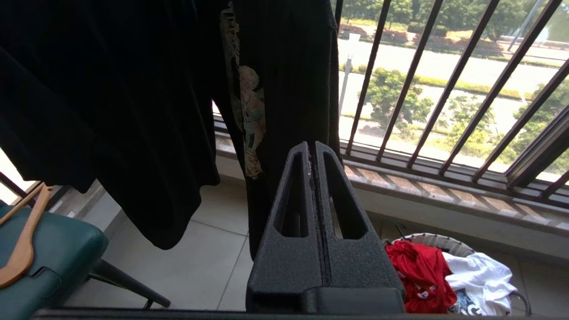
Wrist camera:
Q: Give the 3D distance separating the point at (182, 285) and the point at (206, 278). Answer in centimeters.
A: 9.3
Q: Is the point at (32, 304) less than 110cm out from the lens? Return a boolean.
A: true
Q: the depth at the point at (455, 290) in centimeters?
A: 87.9
